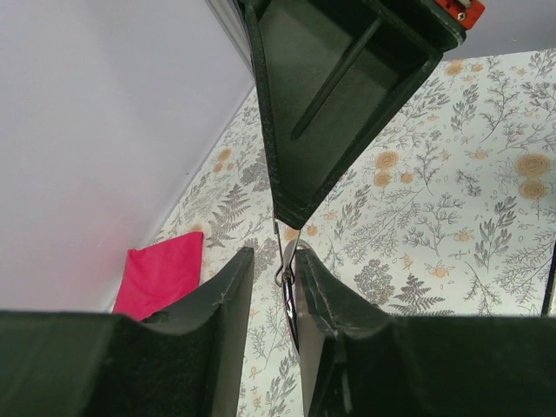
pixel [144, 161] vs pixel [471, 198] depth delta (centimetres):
29.5
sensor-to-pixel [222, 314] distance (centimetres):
7.6
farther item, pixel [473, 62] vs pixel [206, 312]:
pixel [473, 62]
